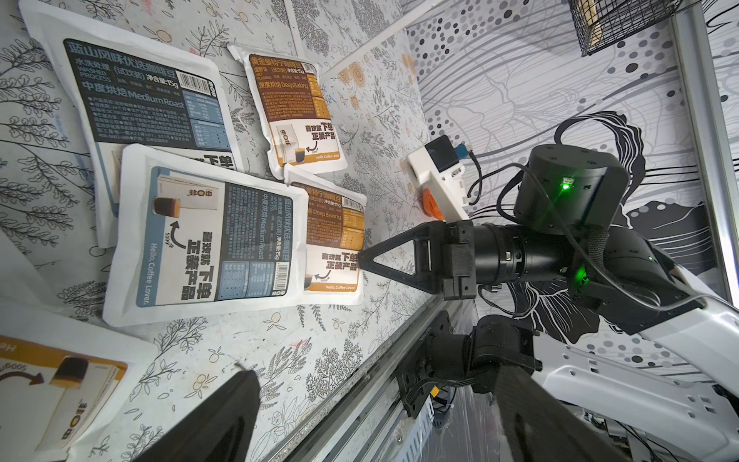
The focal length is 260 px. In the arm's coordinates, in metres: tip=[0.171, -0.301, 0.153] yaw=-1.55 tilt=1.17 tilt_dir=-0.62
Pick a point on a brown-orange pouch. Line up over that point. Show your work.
Brown-orange pouch: pixel (336, 236)
Where the gripper would land: (196, 360)
Error right in the picture ≈ 0.092 m
Error up in the picture ≈ 0.102 m
Picture right, in the arm's axes = (cos(yaw), sin(yaw)) = (cos(-1.55), sin(-1.55)) = (0.021, -1.000)
Picture up, in the arm's axes = (-sin(yaw), cos(yaw)) = (1.000, 0.021)
Move = error right · picture right + error up · picture up = 0.092 · (0.021, -1.000) + 0.102 · (1.000, 0.021) = (0.104, -0.090) m
New position = tip + move = (0.171, -0.301) + (0.104, -0.090) = (0.275, -0.391) m
Length of the move = √(0.104² + (-0.090)²) = 0.138 m
Already lined up (within 0.02 m)? 0.138 ≥ 0.02, so no
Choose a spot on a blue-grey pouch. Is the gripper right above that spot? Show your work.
Blue-grey pouch: pixel (208, 240)
Where the gripper would land: (196, 360)
Error right in the picture ≈ -0.013 m (measured in the arm's xy plane; from this camera angle, the point appears right of the landing spot)
Error up in the picture ≈ 0.072 m
Picture right, in the arm's axes = (cos(yaw), sin(yaw)) = (cos(-1.55), sin(-1.55)) = (0.021, -1.000)
Picture up, in the arm's axes = (-sin(yaw), cos(yaw)) = (1.000, 0.021)
Move = error right · picture right + error up · picture up = -0.013 · (0.021, -1.000) + 0.072 · (1.000, 0.021) = (0.072, 0.015) m
New position = tip + move = (0.171, -0.301) + (0.072, 0.015) = (0.243, -0.286) m
Length of the move = √(0.072² + 0.015²) = 0.074 m
Lined up (within 0.02 m)? 0.074 ≥ 0.02, so no
